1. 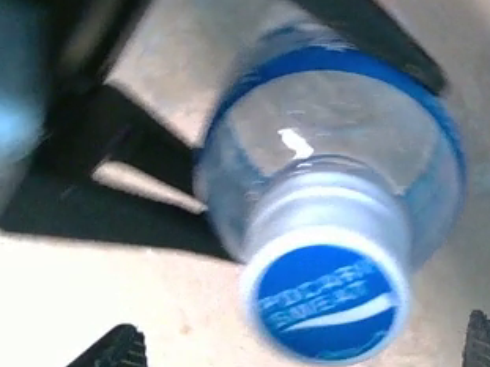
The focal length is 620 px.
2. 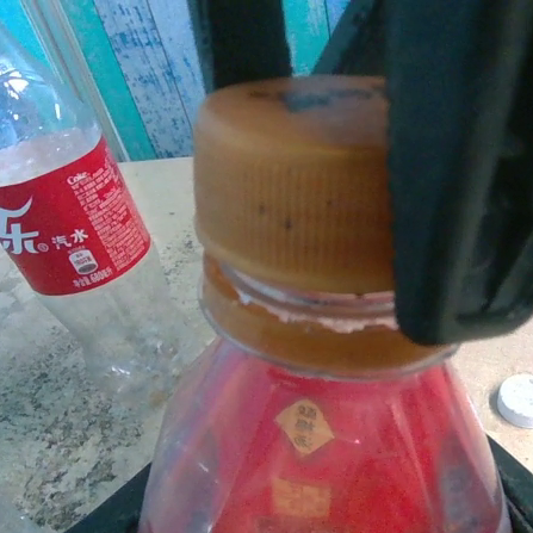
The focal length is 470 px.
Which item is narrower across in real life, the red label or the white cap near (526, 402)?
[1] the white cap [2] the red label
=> 1
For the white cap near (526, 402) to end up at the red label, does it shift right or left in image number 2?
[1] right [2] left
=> 2
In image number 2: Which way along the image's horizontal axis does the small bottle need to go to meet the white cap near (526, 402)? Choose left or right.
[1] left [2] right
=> 2
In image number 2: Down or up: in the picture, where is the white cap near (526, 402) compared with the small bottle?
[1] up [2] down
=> 2
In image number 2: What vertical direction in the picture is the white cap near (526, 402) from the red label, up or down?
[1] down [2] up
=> 1
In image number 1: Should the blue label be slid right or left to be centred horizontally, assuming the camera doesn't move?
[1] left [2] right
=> 1
